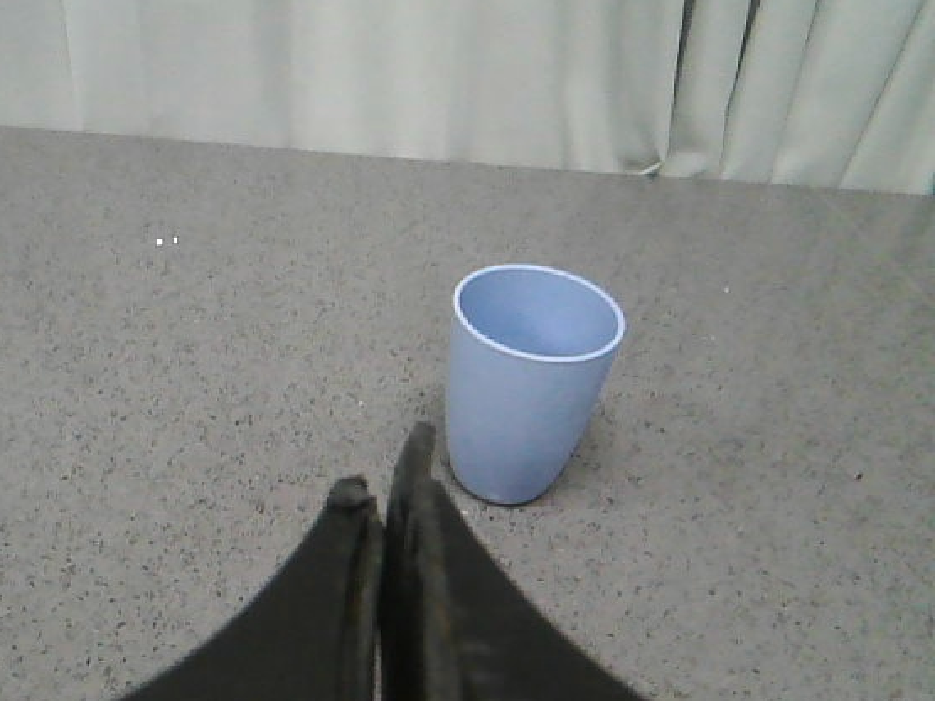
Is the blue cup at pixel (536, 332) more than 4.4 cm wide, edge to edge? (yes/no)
Yes.

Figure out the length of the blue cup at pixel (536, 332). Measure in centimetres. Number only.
11.7

